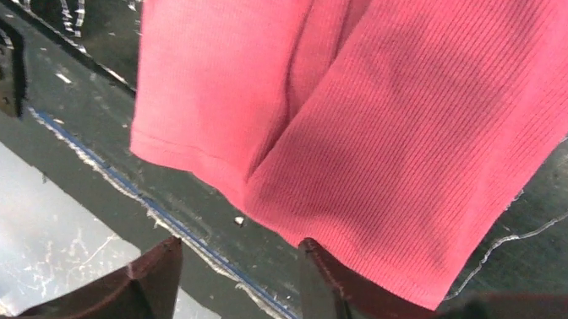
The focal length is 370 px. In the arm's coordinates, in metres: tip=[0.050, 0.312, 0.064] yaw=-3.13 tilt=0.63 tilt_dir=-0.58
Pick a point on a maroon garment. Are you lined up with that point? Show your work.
Maroon garment: at (368, 113)
Where the gripper would land if lowered straight down: (270, 213)
Offset right in the image ≈ 0.036 m
Offset up in the image ≈ 0.052 m
Image right, in the arm's axes = (cos(yaw), sin(yaw)) = (cos(-3.13), sin(-3.13)) = (-1.000, -0.012)
Image up, in the arm's axes = (-sin(yaw), cos(yaw)) = (0.012, -1.000)
Move = offset right * image right + offset up * image up = 0.036 * (-1.000, -0.012) + 0.052 * (0.012, -1.000) = (-0.035, -0.052) m
New position = tip + move = (0.050, 0.312) + (-0.035, -0.052) = (0.015, 0.260) m
Length of the move = sqrt((-0.035)^2 + (-0.052)^2) = 0.063 m
Lined up (within 0.02 m)? 0.063 >= 0.02, so no
